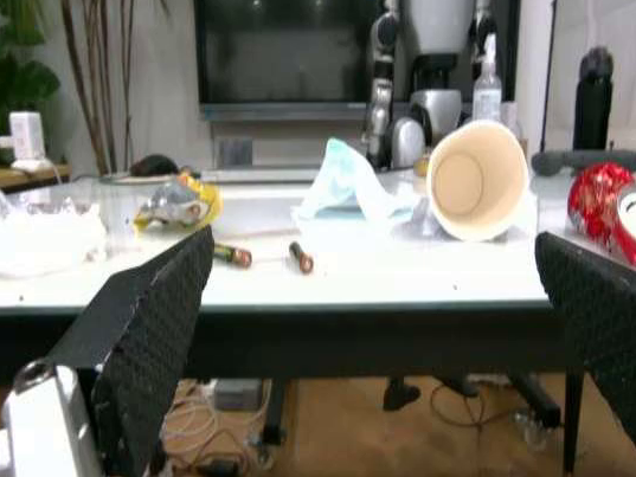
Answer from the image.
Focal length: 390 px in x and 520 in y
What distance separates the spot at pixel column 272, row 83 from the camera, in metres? 2.413 m.
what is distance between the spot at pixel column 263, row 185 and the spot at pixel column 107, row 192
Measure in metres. 0.266 m.
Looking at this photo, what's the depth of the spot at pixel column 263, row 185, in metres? 0.687 m.
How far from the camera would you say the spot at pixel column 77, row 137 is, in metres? 2.633 m.
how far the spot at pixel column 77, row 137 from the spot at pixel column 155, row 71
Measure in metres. 0.642 m.
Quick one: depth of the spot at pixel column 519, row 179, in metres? 0.354 m.
